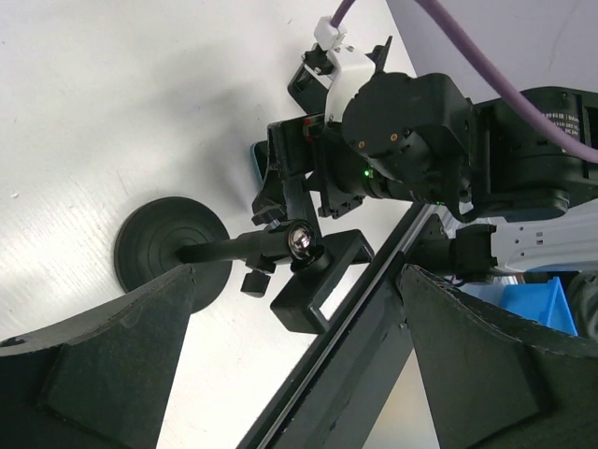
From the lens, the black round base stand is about 0.32 meters away.
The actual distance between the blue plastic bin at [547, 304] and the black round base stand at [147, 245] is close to 0.82 meters.
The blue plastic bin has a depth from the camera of 0.78 meters.
